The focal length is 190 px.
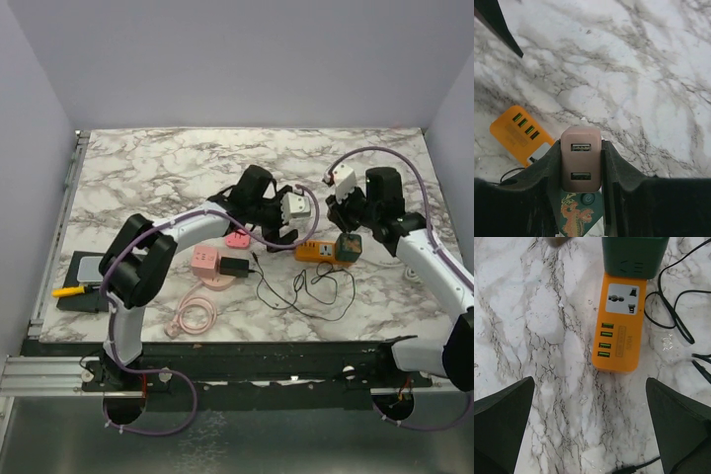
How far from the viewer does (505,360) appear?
0.25 metres

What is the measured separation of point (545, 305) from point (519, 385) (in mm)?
154

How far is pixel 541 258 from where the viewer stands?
0.27 meters

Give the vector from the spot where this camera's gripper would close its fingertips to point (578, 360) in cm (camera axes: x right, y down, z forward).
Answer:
(-1.5, -1.4, 8.8)

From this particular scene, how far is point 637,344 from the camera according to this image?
7.92 inches

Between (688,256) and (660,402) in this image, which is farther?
(688,256)

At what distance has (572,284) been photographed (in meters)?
0.25

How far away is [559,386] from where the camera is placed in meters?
0.23

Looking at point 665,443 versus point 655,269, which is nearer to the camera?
point 665,443

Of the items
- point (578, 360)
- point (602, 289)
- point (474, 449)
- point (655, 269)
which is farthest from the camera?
point (578, 360)

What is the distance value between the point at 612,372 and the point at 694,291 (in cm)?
14.2

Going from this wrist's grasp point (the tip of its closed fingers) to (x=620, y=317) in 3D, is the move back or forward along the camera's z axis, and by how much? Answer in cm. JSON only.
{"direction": "forward", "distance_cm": 5.9}

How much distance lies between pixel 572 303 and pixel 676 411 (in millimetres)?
195

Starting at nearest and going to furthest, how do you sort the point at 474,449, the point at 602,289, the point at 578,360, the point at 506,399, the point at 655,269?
1. the point at 474,449
2. the point at 506,399
3. the point at 655,269
4. the point at 602,289
5. the point at 578,360

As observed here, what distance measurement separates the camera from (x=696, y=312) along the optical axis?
0.23 meters

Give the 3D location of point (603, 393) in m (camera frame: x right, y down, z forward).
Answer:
(0.013, 0.045, 0.227)

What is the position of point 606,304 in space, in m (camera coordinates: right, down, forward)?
(0.015, -0.056, 0.211)

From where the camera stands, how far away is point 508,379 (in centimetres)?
24.2

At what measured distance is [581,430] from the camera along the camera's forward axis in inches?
8.78

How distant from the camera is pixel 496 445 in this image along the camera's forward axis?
96 mm

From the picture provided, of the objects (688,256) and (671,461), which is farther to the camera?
(688,256)

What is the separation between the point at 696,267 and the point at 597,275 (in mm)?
127

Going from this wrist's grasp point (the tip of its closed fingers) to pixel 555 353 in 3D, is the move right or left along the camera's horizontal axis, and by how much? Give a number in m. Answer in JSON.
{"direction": "left", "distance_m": 0.043}

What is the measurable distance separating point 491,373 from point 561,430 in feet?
0.37

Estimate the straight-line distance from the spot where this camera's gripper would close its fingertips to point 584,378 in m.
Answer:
0.08

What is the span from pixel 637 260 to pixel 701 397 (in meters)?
0.16

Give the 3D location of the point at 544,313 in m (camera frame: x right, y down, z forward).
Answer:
(-0.062, -0.054, 0.252)
